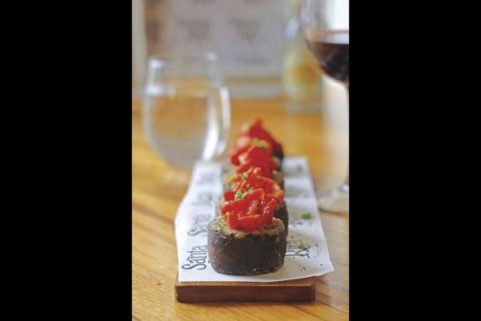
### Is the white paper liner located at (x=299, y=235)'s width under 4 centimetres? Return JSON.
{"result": false}

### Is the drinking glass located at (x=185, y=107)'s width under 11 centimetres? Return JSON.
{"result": true}

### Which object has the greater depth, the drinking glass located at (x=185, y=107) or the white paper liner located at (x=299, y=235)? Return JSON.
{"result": "drinking glass"}

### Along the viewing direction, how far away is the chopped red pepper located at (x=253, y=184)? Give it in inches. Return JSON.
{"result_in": 33}

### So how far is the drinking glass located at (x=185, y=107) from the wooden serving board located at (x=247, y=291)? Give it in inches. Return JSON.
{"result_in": 13}

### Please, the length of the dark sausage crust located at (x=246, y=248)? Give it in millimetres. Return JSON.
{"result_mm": 50}

